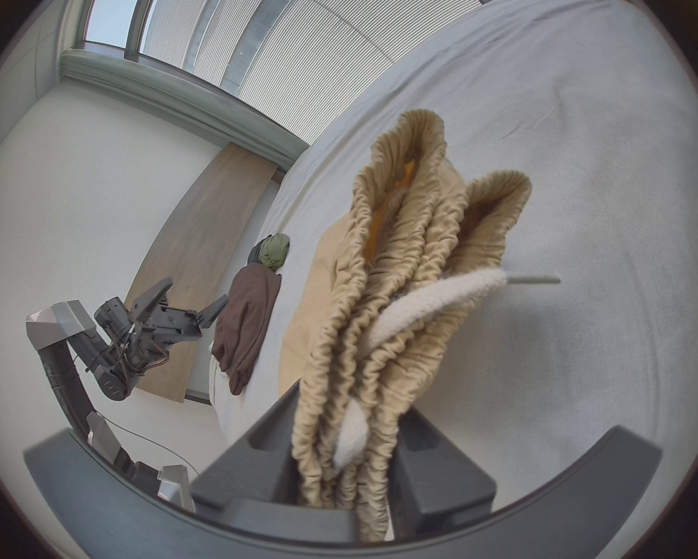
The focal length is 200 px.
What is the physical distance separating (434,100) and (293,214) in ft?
1.527

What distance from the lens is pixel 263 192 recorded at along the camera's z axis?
3.835ft

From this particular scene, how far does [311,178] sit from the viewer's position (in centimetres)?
54.5

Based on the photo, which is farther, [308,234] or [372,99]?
[372,99]

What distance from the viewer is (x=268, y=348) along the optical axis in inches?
14.06

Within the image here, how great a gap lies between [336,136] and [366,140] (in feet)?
1.168

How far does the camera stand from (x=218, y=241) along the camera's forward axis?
0.906 m

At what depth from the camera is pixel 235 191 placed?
1.015 m

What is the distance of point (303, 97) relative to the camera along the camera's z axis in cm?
89.0

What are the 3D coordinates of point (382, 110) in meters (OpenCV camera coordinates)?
(0.084, -0.408, 0.388)

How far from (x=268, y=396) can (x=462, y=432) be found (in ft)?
0.952

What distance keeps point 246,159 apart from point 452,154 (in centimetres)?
138.4

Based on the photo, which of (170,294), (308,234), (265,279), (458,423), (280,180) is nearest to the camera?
(458,423)

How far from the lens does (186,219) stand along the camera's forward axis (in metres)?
0.814

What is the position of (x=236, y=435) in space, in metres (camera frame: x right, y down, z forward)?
(-0.241, 0.341, 0.330)

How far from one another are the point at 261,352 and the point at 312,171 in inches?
23.38

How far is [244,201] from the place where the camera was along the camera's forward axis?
1.042 metres

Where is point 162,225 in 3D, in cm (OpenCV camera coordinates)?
(-96.6, -27.4, 76.9)

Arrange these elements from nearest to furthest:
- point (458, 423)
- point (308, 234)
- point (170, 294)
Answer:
point (458, 423)
point (308, 234)
point (170, 294)

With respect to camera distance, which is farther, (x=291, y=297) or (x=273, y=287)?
(x=273, y=287)

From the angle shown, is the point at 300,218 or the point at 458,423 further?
the point at 300,218

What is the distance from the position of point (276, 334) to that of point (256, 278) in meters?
0.201

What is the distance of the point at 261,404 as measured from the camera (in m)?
0.290
